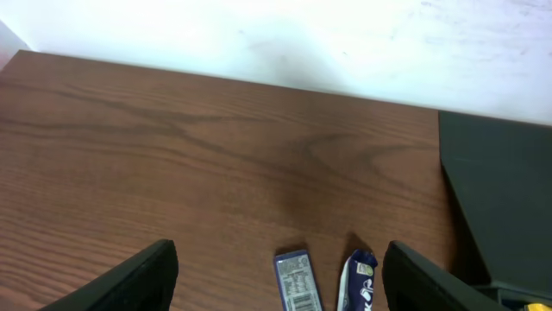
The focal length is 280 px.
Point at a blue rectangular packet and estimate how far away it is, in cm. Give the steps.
Pixel: (355, 296)
Edges: (341, 279), (372, 283)
Span in the image = √((372 - 341)² + (283 - 279)²) = 31 px
True span ≈ 3.3 cm
Distance from the camera = focal length · true span / span in the image = 280 · 3.3 / 31 = 29.8 cm
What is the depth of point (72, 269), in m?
0.325
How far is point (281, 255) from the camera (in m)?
0.305
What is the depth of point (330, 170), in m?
0.373
